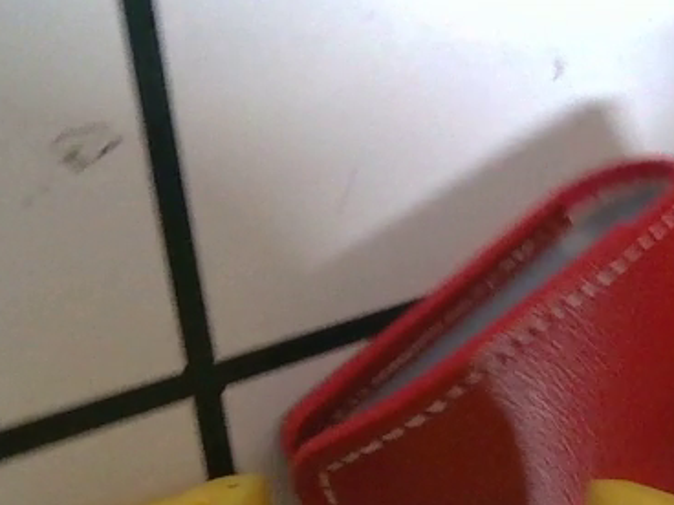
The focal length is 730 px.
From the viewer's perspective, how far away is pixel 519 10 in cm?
10.7

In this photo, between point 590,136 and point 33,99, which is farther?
point 590,136

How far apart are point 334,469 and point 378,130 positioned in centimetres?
4.4

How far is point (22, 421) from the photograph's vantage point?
0.082 m

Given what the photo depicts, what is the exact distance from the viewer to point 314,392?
9.9cm

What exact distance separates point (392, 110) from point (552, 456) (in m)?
0.052

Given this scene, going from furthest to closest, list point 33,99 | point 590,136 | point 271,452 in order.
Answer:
point 590,136 > point 271,452 > point 33,99

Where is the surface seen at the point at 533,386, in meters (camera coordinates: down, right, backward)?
(0.018, 0.026, -0.094)

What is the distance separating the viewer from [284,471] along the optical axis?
10.0 centimetres

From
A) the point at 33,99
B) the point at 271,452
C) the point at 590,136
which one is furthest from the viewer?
the point at 590,136

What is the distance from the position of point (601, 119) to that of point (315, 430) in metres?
0.070

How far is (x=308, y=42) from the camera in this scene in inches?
3.61

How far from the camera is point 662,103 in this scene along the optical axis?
12.7 centimetres

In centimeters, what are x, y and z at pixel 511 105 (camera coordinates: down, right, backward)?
(-2.3, 2.7, -11.0)

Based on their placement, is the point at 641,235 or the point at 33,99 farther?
the point at 641,235

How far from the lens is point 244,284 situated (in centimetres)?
9.3

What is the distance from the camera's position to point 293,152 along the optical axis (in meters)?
0.093

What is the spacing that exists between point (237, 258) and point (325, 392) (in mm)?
22

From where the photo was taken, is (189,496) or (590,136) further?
(590,136)

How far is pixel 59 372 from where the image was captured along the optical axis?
83mm

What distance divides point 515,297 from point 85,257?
2.33 inches

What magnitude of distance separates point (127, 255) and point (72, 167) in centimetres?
1.1

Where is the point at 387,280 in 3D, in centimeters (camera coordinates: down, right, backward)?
(0.4, 0.7, -10.3)
